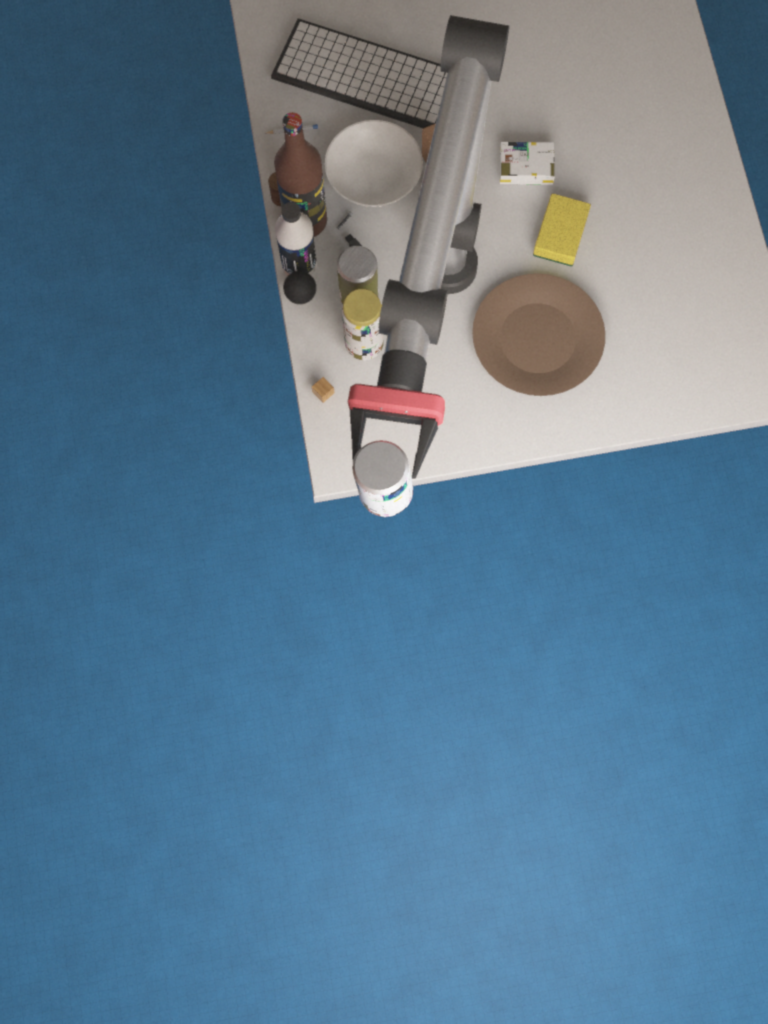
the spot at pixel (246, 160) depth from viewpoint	3.21 m.
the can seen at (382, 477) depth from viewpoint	1.66 m.
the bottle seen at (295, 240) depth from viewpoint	2.09 m.
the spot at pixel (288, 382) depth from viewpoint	3.04 m.
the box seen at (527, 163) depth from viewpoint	2.25 m.
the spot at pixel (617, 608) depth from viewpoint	2.88 m.
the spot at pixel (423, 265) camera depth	1.76 m.
